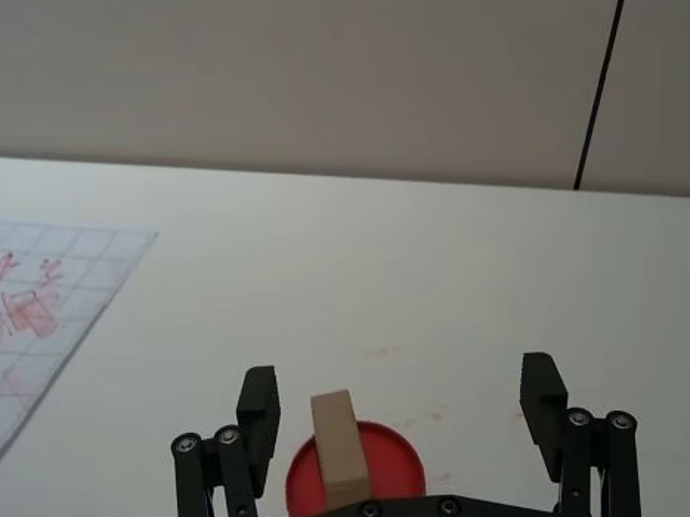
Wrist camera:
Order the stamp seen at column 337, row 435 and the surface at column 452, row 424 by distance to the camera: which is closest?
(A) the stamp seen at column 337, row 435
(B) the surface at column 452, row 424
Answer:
A
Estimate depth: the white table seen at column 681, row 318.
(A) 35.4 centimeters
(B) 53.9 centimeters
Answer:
A
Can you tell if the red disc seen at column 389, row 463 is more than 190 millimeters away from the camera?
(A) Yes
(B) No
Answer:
A
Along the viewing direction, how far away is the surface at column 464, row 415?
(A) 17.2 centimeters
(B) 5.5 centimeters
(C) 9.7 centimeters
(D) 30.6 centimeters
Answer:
D
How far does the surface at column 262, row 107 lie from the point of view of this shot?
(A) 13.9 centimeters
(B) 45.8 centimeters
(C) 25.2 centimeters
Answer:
B
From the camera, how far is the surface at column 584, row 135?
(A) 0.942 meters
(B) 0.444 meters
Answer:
B
